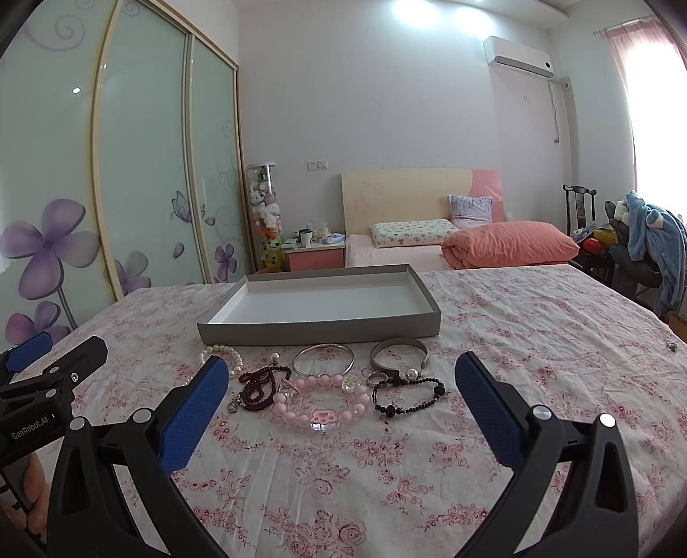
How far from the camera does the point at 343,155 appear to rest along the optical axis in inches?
87.76

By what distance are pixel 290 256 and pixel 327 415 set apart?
2.013 m

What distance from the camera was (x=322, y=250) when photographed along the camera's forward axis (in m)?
2.139

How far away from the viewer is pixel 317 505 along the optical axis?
0.140 m

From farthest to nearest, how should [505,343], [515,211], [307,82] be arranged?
[515,211]
[307,82]
[505,343]

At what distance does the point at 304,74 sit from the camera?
1.977m

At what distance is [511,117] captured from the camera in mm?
2007

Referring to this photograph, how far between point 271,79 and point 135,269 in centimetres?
208.6

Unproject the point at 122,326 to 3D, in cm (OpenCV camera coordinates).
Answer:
(-44.5, 9.6, 41.2)

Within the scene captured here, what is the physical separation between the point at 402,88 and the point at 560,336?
2506 mm

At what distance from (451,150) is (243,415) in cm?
258.0

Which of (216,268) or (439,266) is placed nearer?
(439,266)

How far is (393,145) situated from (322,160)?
0.644 metres

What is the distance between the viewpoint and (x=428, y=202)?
2.260 meters

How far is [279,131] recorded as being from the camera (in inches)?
85.14

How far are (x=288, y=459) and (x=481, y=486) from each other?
0.493 feet

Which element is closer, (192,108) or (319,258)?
(192,108)

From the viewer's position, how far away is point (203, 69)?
1386mm

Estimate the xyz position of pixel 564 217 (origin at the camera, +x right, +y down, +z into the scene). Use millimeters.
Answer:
(2515, -691, 2290)

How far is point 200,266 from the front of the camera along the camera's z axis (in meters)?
1.614

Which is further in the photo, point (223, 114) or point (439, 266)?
point (223, 114)

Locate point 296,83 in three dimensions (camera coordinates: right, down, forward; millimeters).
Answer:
(-423, -1782, 2011)

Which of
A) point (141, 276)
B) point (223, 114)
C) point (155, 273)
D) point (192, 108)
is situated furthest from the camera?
point (223, 114)
